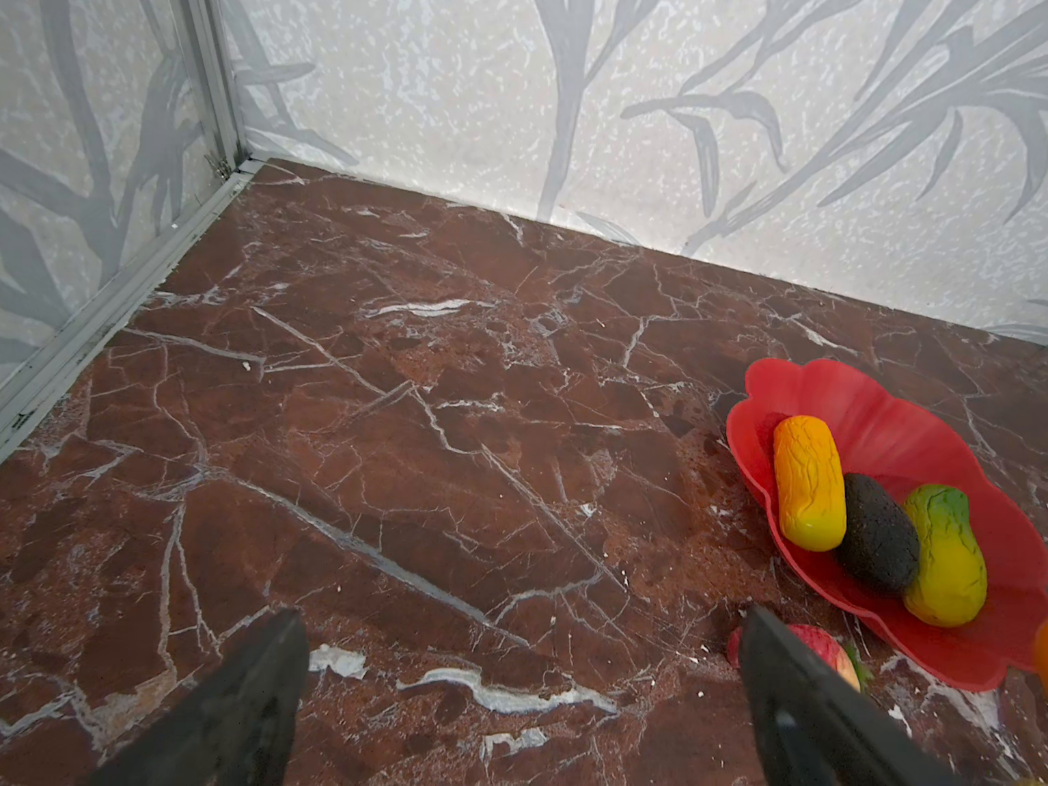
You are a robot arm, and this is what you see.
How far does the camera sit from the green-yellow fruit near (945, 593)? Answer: 12.4 inches
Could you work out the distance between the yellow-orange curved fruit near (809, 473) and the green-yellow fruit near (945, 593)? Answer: 4.1 inches
